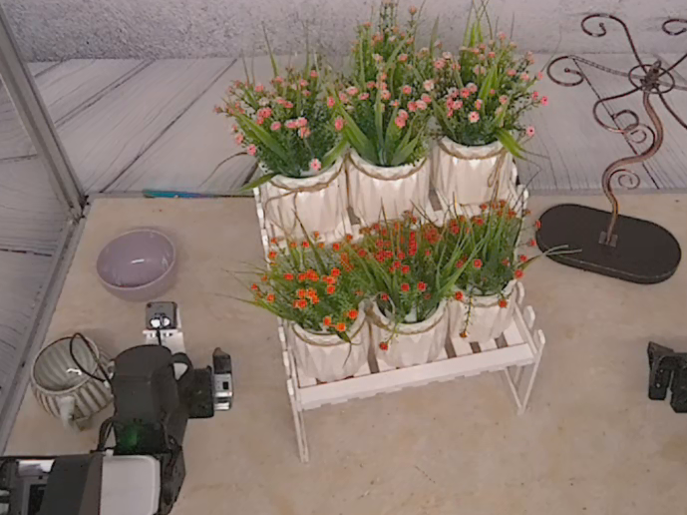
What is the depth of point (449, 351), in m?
0.889
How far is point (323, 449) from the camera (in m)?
0.951
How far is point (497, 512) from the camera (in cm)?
90.0
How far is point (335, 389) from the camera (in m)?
0.851
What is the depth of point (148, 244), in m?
1.081
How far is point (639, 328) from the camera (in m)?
1.070
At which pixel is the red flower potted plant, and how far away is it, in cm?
(484, 298), 83.2 cm
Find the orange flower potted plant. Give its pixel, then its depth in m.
(316, 285), 0.758 m
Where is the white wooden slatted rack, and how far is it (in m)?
(512, 358), 0.880 m
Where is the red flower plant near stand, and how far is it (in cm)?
(404, 268), 76.6 cm
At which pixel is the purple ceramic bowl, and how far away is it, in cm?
(136, 265), 111.6 cm
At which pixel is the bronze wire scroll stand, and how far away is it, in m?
(589, 241), 1.141 m
